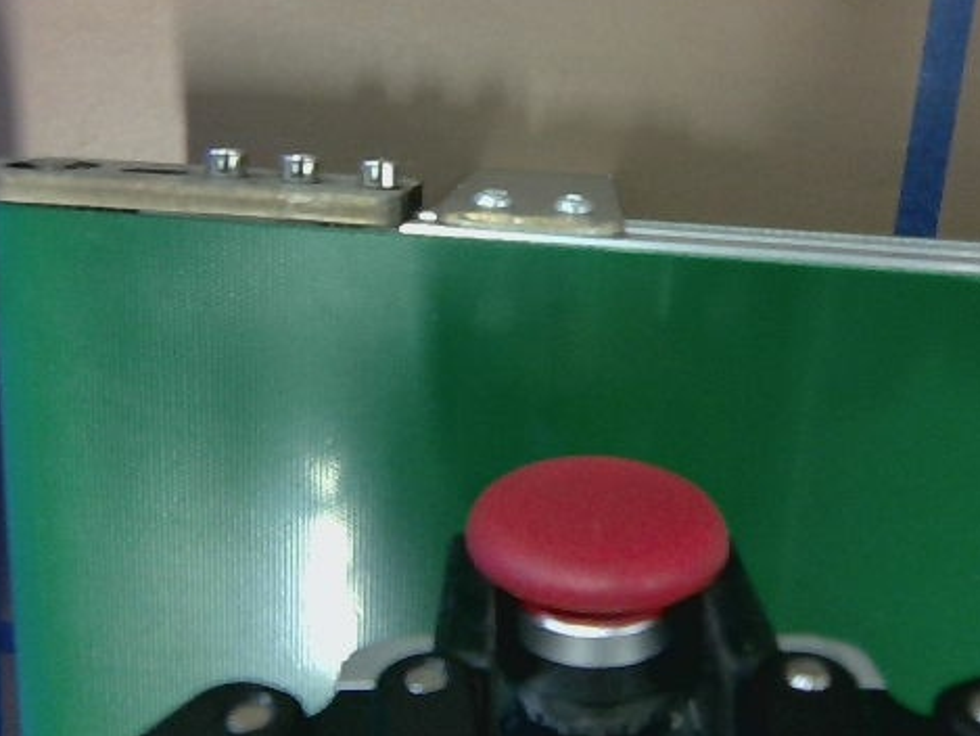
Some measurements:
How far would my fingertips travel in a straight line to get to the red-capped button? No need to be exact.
1 inch
